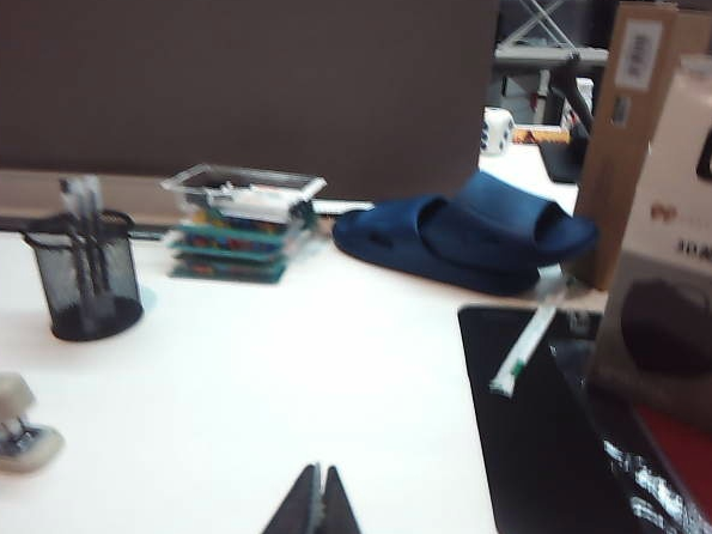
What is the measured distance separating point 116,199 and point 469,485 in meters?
0.651

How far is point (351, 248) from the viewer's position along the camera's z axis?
69.2 centimetres

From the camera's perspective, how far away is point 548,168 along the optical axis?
1.039m

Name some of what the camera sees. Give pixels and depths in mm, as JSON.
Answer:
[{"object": "black mat", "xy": [557, 437], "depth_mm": 406}, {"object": "white pen-like stick", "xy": [523, 350], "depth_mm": 497}]

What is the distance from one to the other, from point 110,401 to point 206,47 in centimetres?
49.2

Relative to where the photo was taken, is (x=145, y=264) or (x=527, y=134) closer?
(x=145, y=264)

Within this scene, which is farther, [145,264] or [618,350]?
[145,264]

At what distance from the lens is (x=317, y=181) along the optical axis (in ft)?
2.228

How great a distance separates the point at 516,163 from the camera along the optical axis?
111.6 centimetres

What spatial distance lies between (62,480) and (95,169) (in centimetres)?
57.3

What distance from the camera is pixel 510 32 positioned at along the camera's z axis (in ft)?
11.579

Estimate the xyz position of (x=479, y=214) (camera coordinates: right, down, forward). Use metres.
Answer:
(0.134, -0.057, 0.588)

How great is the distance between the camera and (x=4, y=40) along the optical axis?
749mm

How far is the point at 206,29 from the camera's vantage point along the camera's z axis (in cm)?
72.1

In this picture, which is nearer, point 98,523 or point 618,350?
point 98,523

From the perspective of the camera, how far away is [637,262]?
0.397 meters

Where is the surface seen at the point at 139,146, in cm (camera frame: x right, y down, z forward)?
(-31.4, -17.5, 80.3)

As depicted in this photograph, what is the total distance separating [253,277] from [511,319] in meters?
0.296
